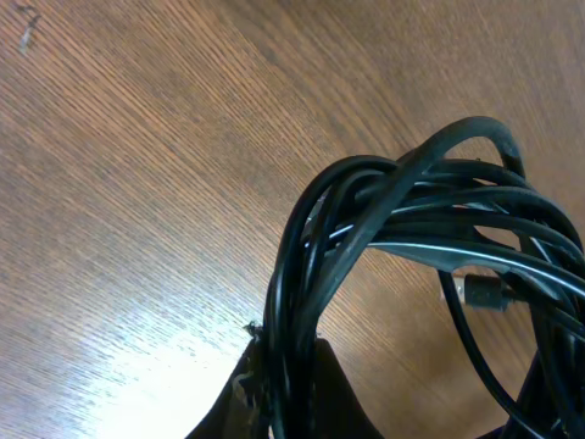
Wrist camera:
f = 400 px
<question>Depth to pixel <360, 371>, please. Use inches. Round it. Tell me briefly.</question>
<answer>That's 11 in.</answer>
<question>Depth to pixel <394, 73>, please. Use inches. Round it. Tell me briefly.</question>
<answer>That's 8 in.</answer>
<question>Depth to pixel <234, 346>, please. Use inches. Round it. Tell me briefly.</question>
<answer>That's 9 in.</answer>
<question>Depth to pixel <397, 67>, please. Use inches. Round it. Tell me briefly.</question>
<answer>That's 8 in.</answer>
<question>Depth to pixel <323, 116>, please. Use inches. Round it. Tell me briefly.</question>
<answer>That's 8 in.</answer>
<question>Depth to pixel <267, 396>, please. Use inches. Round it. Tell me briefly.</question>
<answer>That's 3 in.</answer>
